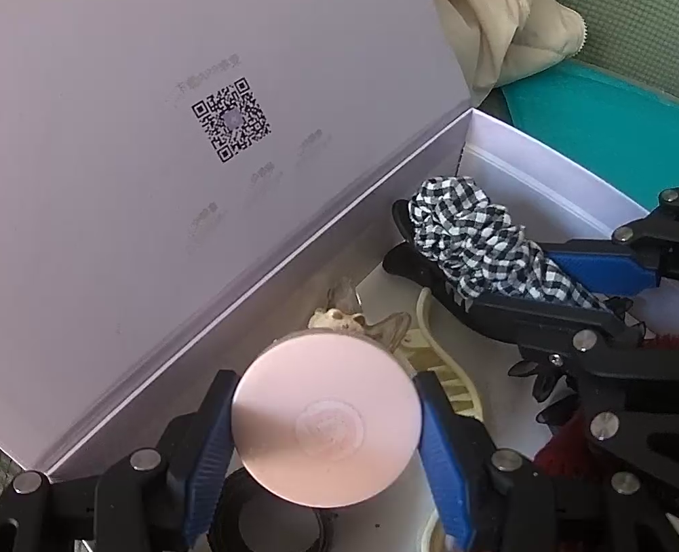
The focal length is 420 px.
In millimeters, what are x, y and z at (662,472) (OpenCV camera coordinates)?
(73, 45, 66)

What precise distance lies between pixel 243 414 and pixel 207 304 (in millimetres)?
45

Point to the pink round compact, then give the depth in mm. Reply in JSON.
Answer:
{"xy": [325, 424], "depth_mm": 105}

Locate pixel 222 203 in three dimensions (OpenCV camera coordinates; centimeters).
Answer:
(-3.8, -2.4, 13.2)

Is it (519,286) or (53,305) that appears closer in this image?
(53,305)

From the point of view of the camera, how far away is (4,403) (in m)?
0.09

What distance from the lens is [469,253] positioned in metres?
0.16

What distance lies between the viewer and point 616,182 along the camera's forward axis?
0.931 ft

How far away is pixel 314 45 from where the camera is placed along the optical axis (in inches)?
5.51

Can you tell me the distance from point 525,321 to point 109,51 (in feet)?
0.53

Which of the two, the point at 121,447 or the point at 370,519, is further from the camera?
the point at 370,519

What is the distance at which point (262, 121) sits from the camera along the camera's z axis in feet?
0.44

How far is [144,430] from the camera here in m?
0.14

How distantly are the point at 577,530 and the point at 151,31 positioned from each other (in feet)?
0.55

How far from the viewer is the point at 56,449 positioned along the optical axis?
106mm

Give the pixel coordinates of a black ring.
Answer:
(266, 542)

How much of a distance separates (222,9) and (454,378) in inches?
6.75

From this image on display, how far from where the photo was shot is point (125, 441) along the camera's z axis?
13.2cm

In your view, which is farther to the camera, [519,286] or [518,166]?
[518,166]
